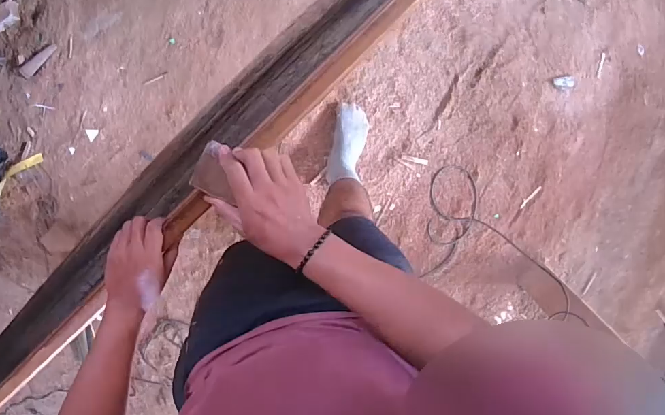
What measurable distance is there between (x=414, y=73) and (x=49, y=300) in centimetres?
122.7

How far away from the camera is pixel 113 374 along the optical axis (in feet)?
1.483

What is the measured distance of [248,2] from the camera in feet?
3.893

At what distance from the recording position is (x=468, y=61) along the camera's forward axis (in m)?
1.343

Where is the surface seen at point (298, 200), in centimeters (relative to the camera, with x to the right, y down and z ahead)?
(-4.2, -0.8, 50.9)

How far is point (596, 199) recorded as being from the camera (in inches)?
59.95

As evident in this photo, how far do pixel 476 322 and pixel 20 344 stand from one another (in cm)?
82.2

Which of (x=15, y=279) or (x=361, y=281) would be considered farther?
(x=15, y=279)

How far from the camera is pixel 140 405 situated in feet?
5.098

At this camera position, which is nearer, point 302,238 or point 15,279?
point 302,238

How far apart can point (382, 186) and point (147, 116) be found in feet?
2.714

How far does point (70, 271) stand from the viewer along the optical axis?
62.2cm

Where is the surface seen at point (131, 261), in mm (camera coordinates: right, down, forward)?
(-276, 81, 535)

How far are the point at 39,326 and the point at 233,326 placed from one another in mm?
418

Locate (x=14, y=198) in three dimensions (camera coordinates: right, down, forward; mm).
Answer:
(-1197, -3, 1259)

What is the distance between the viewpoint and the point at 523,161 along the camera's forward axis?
141.9 centimetres

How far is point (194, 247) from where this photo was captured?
1.400 m

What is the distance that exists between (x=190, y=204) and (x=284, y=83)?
0.221 metres

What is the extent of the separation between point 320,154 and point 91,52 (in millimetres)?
843

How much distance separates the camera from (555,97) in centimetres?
137.2
